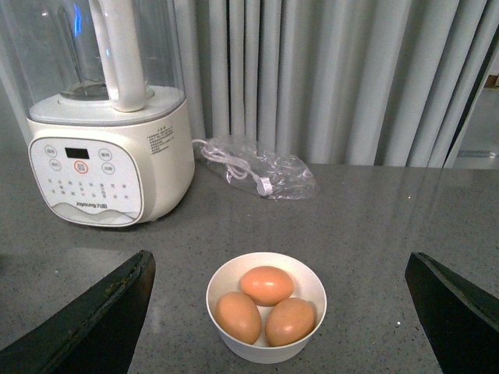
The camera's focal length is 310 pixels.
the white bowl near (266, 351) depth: 0.26 meters
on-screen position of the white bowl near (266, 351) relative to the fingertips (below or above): below
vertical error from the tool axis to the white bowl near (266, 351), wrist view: down by 0.18 meters
